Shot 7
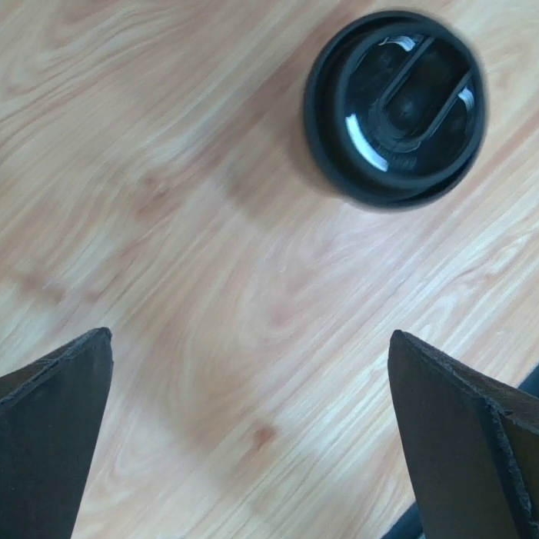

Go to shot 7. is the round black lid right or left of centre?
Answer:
right
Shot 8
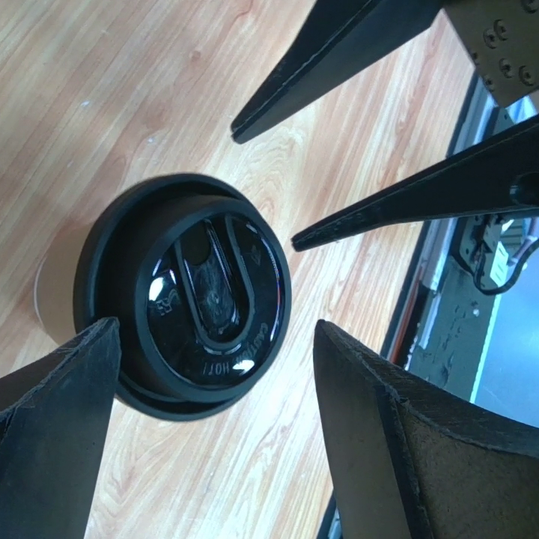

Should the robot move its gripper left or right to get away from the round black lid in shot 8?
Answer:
right
